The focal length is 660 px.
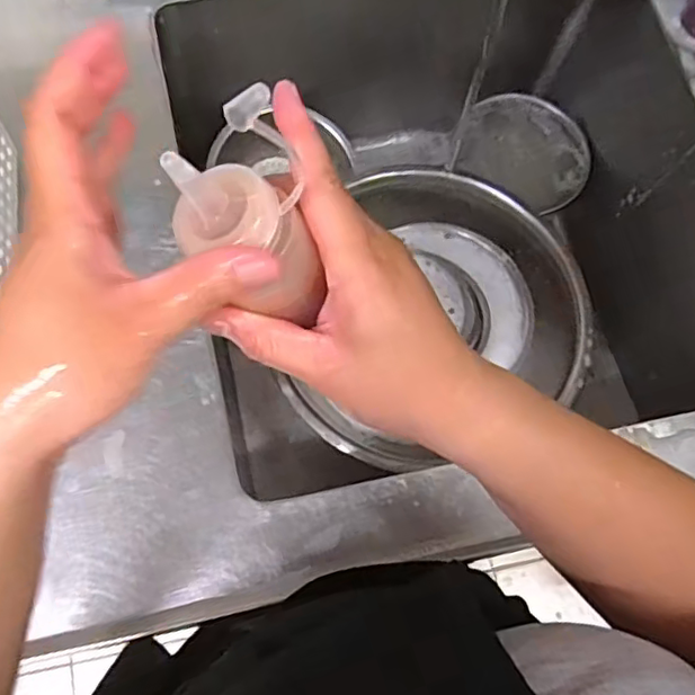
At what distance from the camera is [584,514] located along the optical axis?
30.0 centimetres

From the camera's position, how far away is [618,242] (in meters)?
0.86

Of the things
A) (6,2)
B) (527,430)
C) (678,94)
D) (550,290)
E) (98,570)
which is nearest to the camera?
(527,430)

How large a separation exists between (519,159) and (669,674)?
2.360ft

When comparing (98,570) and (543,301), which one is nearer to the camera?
(98,570)

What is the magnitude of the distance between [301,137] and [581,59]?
0.71 metres

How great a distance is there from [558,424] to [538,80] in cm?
75.3

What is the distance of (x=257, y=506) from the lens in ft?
1.74

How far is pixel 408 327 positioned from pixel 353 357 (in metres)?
0.03

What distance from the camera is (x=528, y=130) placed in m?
0.88

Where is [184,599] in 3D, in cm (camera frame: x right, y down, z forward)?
(-12.7, 19.4, 50.4)

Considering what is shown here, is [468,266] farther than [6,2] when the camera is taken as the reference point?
Yes

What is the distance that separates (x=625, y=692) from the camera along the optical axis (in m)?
0.24

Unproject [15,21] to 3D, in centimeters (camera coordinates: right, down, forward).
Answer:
(-33.0, -32.2, 63.5)

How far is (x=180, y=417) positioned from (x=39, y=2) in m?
0.45

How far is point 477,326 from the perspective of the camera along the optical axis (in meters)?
0.78

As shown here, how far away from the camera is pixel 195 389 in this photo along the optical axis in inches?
21.42

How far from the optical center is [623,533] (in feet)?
1.01

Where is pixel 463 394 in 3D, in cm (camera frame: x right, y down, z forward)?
(4.7, 2.0, 28.1)

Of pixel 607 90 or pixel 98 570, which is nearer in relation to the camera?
pixel 98 570

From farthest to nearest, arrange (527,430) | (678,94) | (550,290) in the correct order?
(550,290) > (678,94) > (527,430)

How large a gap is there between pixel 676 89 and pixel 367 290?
60.6 centimetres

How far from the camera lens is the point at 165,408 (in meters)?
0.54
